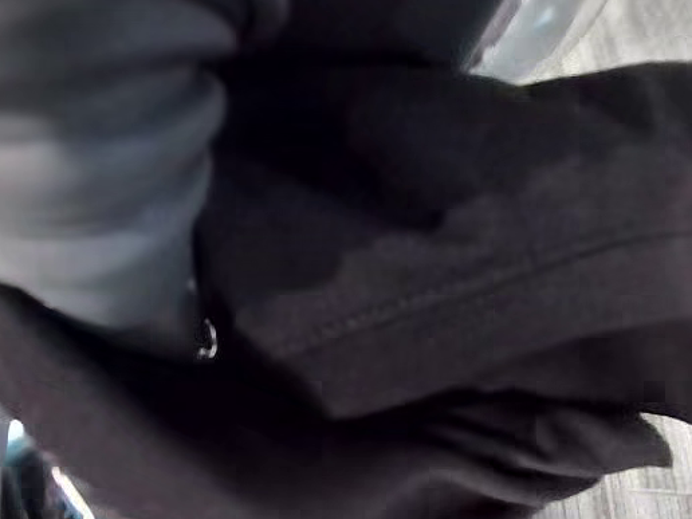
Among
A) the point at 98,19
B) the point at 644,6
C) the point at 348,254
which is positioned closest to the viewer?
the point at 98,19

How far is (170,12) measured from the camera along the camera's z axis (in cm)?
5.1

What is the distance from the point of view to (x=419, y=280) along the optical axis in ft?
0.233

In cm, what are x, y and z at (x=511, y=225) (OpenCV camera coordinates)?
(2.7, -0.5, 7.3)

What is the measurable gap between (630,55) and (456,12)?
1.937ft

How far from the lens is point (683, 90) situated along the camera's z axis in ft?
0.266

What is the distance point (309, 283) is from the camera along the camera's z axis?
0.073 m

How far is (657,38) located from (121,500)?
67.3 cm

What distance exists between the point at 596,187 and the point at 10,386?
100 millimetres

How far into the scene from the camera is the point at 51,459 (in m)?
0.065

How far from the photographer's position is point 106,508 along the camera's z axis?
6.9 cm

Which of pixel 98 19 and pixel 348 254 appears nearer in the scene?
pixel 98 19

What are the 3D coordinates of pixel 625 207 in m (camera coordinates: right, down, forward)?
(0.045, -0.008, 0.074)

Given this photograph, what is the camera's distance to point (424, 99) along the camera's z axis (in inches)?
3.24

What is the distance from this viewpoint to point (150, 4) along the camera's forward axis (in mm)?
49

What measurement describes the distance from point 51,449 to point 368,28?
3.60 inches

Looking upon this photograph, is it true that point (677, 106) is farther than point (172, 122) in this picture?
Yes

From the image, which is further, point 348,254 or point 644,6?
point 644,6

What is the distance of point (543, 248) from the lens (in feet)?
0.240

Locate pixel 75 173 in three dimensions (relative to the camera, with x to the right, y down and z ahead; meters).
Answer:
(-0.034, -0.011, 0.051)

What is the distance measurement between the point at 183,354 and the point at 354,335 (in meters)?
0.032

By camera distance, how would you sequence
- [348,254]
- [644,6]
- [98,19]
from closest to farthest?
[98,19] → [348,254] → [644,6]

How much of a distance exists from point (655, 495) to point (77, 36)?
594mm
